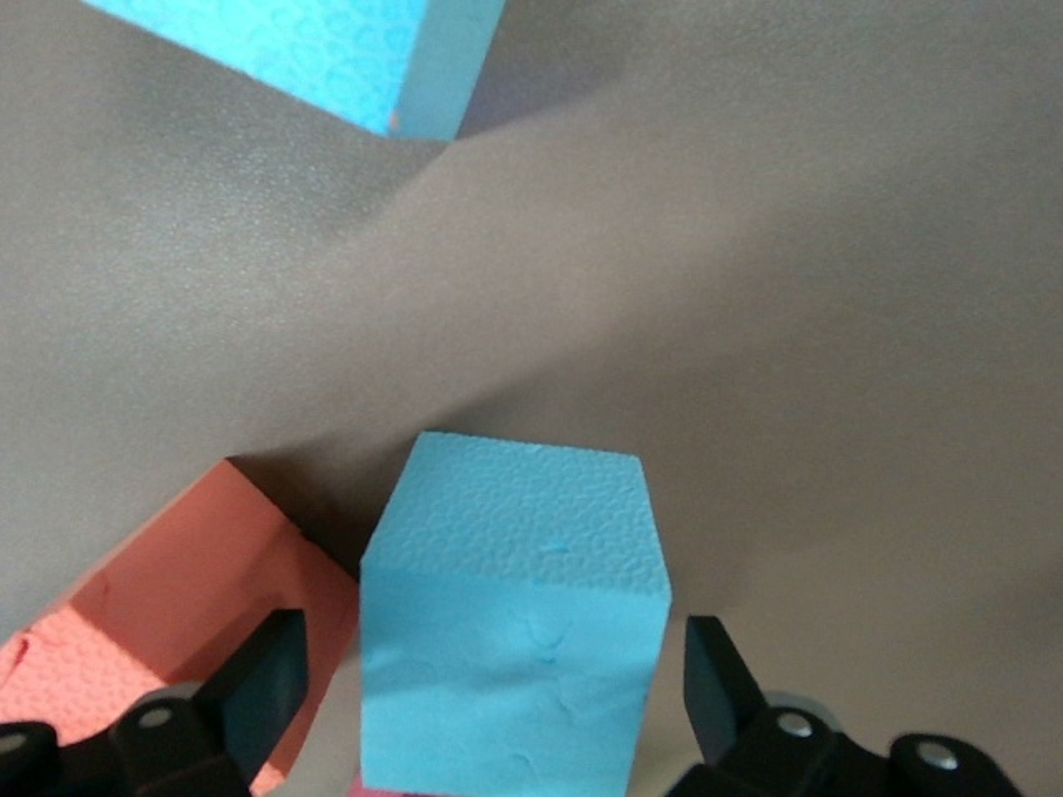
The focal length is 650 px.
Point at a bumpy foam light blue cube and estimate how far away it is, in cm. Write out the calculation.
Pixel: (519, 593)
Endpoints: (361, 609), (663, 627)
Size in the image = sqrt((663 - 361)^2 + (627 - 609)^2) = 303 px
Physical size ≈ 5.7 cm
Distance from the camera = focal length * physical size / size in the image = 650 * 5.7 / 303 = 12.2 cm
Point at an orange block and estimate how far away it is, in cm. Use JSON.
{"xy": [160, 613], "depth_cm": 13.3}
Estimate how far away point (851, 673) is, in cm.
20.1
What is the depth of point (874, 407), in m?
0.166
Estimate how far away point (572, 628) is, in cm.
12.2
